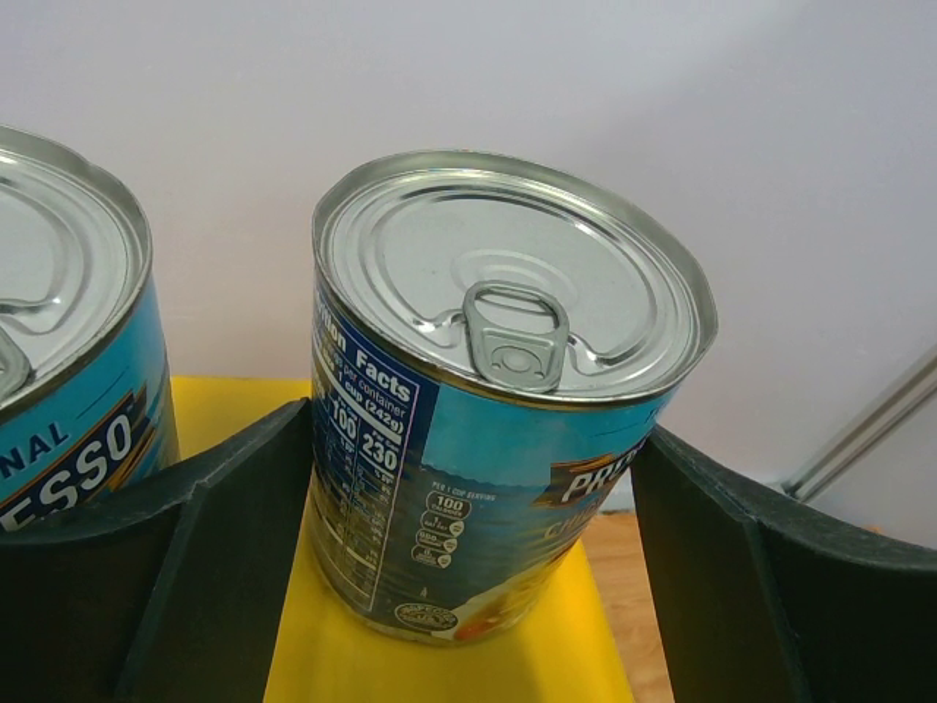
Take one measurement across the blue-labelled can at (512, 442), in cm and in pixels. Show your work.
Actual size ≈ 12.7 cm
Endpoints: (510, 624), (516, 160)
Apparent size = sqrt((516 - 510)^2 + (624 - 160)^2) = 464 px
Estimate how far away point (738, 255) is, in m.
0.46
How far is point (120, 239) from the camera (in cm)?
9.5
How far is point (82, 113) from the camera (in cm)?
29.0
